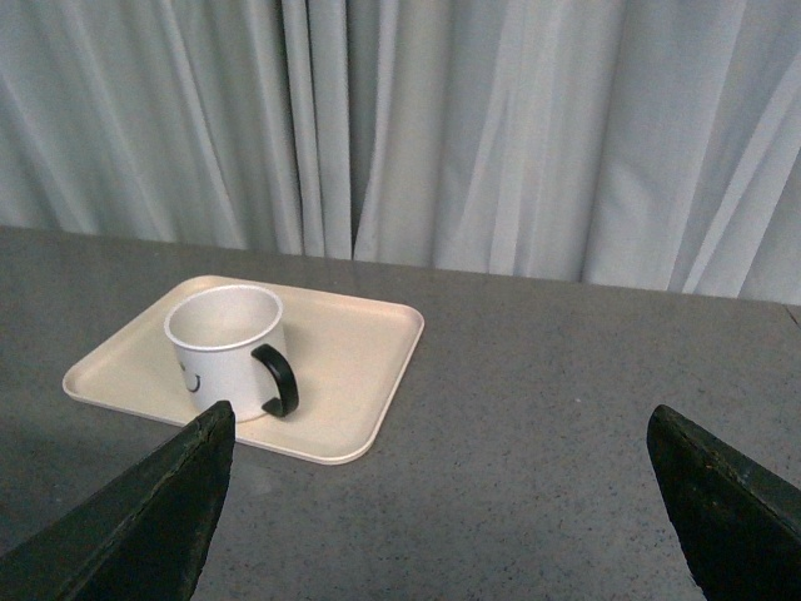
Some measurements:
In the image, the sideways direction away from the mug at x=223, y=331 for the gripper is right.
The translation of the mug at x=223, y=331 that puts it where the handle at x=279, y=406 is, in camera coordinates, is 63 mm right, 60 mm down and 46 mm back.
